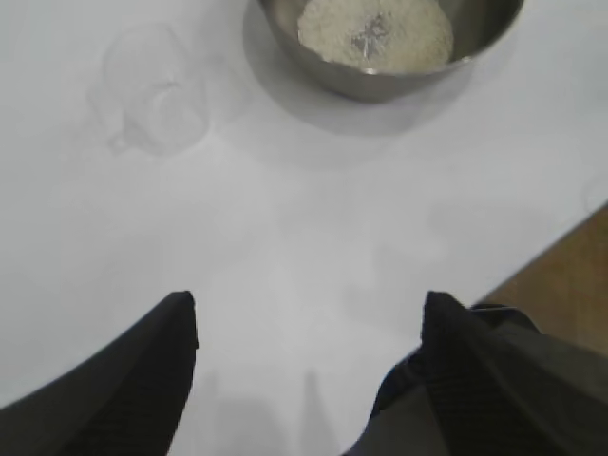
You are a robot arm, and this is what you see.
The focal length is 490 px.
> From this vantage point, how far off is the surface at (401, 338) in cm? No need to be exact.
roughly 35 centimeters
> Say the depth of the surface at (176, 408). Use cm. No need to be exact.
roughly 11 centimeters
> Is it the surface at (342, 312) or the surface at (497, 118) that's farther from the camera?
the surface at (497, 118)
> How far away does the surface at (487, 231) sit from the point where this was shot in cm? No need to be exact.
roughly 39 centimeters
